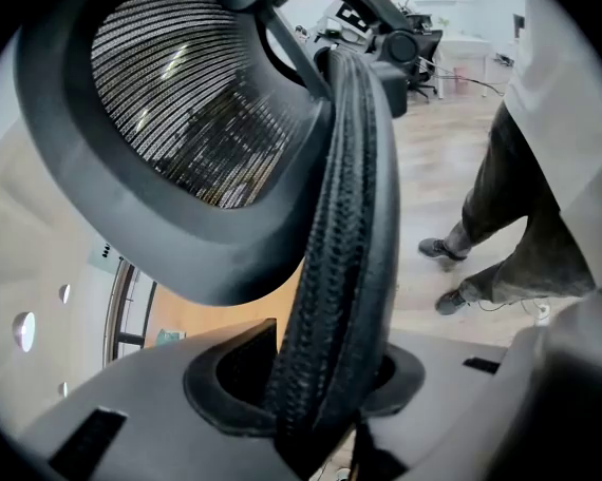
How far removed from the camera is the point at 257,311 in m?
0.35

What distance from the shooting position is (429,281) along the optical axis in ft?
2.52

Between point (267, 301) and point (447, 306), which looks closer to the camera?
point (267, 301)

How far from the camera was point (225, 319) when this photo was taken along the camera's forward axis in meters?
0.39

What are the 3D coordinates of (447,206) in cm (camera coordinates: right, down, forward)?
(101.7, -24.5, 86.5)

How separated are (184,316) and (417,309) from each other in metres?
1.14

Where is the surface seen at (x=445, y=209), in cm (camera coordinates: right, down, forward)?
(99.3, -22.0, 86.6)

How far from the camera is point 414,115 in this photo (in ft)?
4.38

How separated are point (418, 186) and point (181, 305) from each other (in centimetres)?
163.4

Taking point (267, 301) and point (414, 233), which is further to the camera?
point (414, 233)

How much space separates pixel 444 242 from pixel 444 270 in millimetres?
182

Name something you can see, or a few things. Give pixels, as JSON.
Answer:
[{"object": "mesh headrest", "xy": [194, 117]}]

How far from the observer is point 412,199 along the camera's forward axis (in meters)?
1.02

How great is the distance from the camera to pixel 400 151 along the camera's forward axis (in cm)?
123.4

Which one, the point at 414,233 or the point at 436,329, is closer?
the point at 436,329

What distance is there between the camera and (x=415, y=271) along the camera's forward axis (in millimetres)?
833

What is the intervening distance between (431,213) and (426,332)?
0.77m

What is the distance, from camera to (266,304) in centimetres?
34.4
